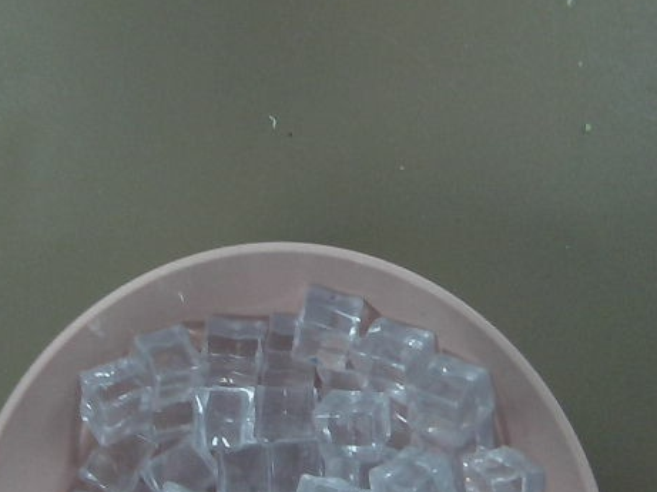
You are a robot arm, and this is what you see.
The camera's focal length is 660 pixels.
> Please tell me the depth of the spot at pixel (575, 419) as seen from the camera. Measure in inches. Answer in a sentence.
The distance between the lens and the spot at pixel (575, 419) is 11.7 in.
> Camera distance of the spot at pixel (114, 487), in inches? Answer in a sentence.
The spot at pixel (114, 487) is at a depth of 9.3 in.
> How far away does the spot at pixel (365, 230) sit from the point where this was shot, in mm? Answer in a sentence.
The spot at pixel (365, 230) appears at a camera distance of 326 mm.
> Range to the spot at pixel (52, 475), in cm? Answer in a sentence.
The spot at pixel (52, 475) appears at a camera distance of 22.8 cm.
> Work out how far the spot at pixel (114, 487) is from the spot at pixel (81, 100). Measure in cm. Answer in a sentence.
The distance separating the spot at pixel (114, 487) and the spot at pixel (81, 100) is roughly 20.8 cm.
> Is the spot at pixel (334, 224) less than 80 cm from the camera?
Yep.
